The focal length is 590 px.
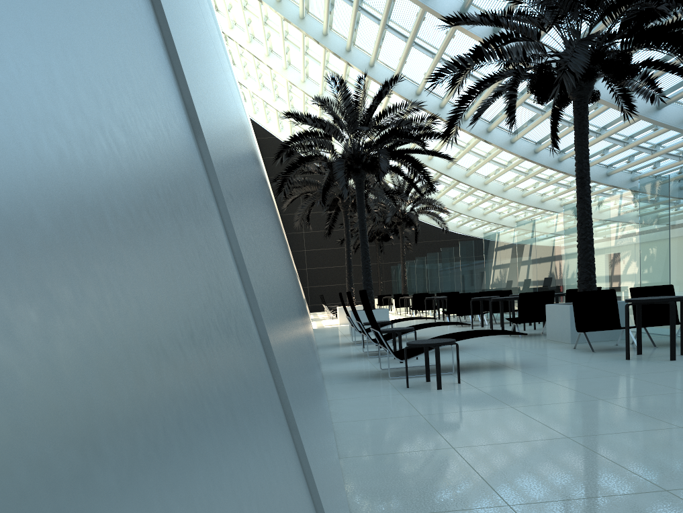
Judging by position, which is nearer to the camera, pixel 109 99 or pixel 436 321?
pixel 109 99

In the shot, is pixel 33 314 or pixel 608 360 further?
pixel 608 360

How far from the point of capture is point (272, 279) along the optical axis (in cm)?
254

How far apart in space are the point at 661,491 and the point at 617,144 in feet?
61.8

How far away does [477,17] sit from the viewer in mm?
10437

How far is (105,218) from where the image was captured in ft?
1.59

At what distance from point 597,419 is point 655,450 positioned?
899 millimetres

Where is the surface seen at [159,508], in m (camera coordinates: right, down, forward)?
(-0.12, 0.17, 0.37)

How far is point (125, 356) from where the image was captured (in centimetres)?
41

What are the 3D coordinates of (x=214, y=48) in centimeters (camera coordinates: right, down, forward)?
(-99, -159, 496)

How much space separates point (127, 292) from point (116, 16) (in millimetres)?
558

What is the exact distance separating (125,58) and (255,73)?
32.6 meters

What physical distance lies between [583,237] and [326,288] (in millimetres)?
30620

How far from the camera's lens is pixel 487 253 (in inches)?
725

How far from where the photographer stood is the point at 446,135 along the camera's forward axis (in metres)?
11.4

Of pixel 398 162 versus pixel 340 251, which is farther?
pixel 340 251

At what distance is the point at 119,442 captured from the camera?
345 mm

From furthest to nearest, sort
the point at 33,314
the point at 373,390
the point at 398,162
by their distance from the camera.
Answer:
the point at 398,162, the point at 373,390, the point at 33,314

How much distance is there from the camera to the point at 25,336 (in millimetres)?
283

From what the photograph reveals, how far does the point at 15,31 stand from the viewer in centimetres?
43

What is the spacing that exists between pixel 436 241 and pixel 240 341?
40.6m

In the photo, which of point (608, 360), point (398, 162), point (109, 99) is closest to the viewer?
point (109, 99)

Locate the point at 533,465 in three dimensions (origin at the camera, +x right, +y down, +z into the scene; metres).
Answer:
(1.17, 1.25, 3.39)
